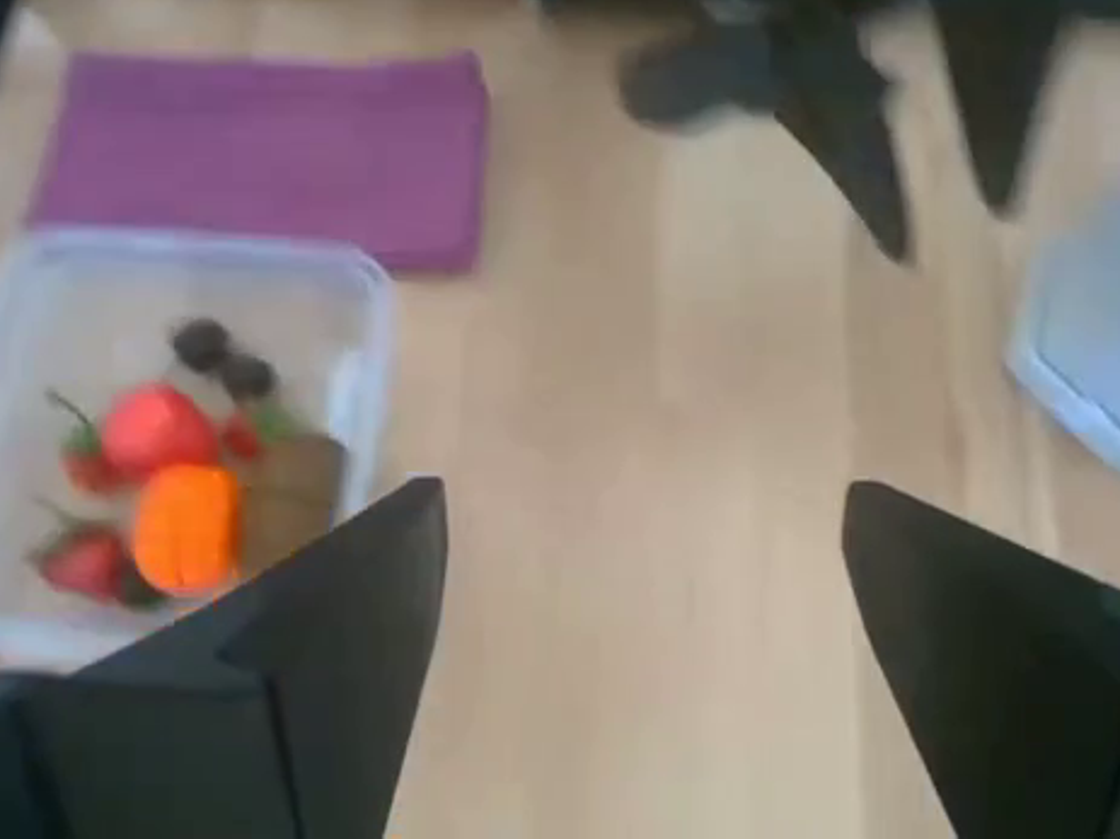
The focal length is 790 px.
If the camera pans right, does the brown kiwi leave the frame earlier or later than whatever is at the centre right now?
Earlier.
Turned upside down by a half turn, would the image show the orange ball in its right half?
Yes.
